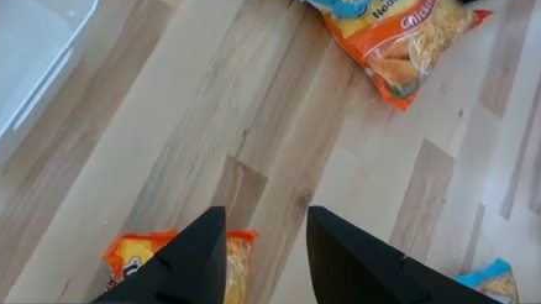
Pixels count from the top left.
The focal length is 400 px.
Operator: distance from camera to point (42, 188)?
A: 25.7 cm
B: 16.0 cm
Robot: A: 25.7 cm
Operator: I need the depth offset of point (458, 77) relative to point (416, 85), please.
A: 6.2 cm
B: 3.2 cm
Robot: A: 6.2 cm
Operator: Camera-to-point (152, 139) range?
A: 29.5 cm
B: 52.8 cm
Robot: A: 29.5 cm
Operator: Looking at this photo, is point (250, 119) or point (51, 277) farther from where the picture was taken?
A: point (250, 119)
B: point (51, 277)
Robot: A: point (250, 119)
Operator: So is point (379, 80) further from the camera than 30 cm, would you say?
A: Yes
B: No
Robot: A: Yes
